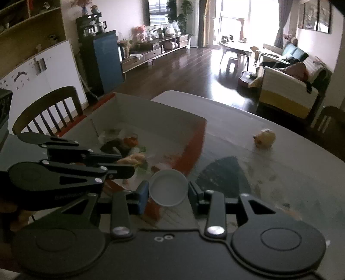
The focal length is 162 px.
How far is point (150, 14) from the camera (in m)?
2.486
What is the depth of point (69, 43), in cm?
130.4
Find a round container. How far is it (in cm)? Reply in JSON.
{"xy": [168, 187], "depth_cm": 13.3}
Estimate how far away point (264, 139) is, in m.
0.391
